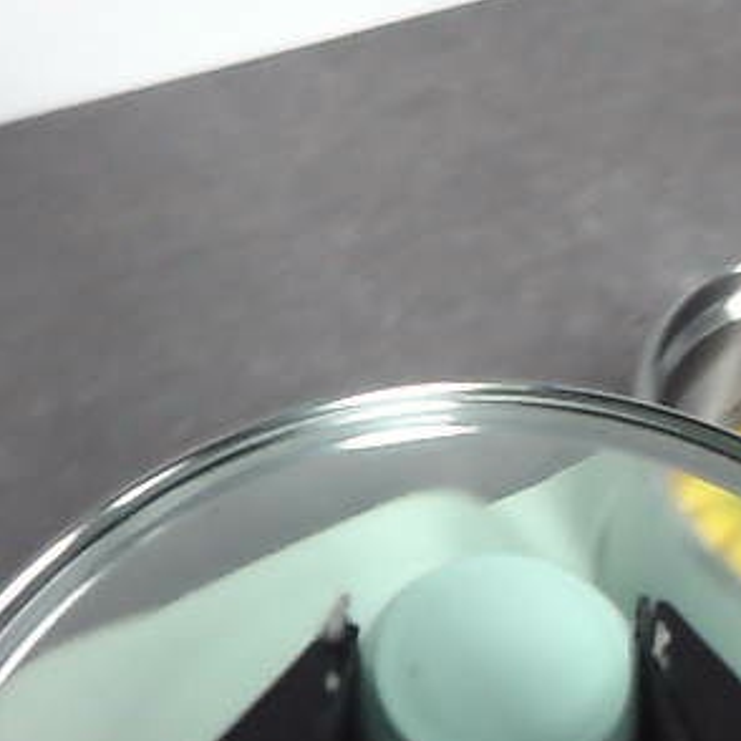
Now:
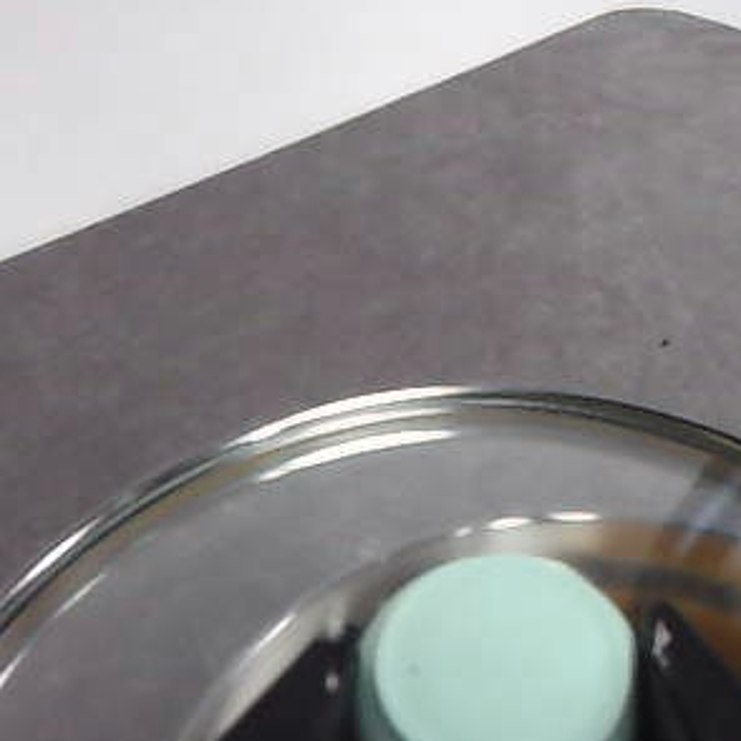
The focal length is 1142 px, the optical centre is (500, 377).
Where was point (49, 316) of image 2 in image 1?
[464, 62]
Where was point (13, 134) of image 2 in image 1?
out of view
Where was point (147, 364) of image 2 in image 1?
[537, 115]
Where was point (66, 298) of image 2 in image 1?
[477, 51]
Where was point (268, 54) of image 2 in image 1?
out of view
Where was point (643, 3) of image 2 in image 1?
out of view
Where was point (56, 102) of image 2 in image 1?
out of view
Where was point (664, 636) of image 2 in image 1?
on the gripper
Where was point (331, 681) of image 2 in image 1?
on the gripper
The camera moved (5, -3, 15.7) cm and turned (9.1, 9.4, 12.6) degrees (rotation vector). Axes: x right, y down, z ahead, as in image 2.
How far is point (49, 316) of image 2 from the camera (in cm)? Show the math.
Same point in image 1: (464, 62)
Lens distortion: small
Without the rotation = (464, 62) rotated by (-9.1, -9.4, -12.6) degrees = (230, 280)
Disparity in x = 230 - 49 = 181 px
Pixels from centre = 230 - 500 = -270 px
Depth = (focal length · move right - pixels from centre · move ahead) / disparity = (1142 · 5 - (-270) · 15.7) / 181 = (5710 - (-4239)) / 181 = 9949 / 181 = 55.0 cm
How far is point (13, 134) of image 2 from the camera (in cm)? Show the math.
Same point in image 1: out of view, so can't triangulate
Depth by eye ≈ 56.8 cm
